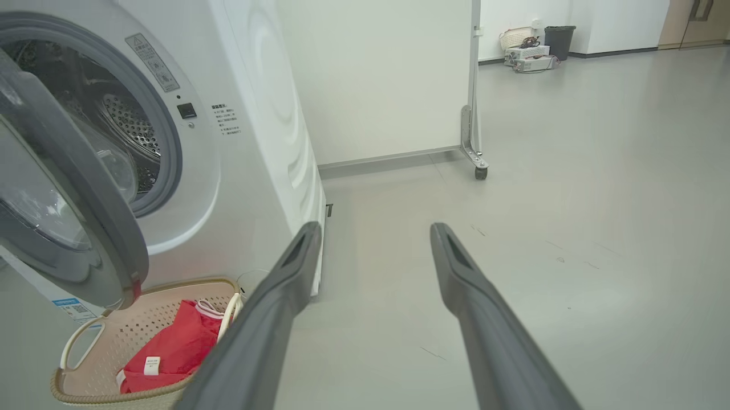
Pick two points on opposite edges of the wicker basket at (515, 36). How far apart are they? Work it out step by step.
Physical span: about 34.8 cm
Edge pixels: (500, 41), (532, 32)
Span in pixels = sqrt((532 - 500)^2 + (41 - 32)^2) = 33 px
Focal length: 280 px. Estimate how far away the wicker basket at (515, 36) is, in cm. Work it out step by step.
Depth = focal length * physical span / span in pixels = 280 * 34.8 / 33 = 295.3 cm
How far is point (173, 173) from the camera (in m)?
0.483
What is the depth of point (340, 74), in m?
0.961
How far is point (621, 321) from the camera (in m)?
0.533
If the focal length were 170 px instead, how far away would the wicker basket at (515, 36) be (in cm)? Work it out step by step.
Depth = focal length * physical span / span in pixels = 170 * 34.8 / 33 = 179.3 cm
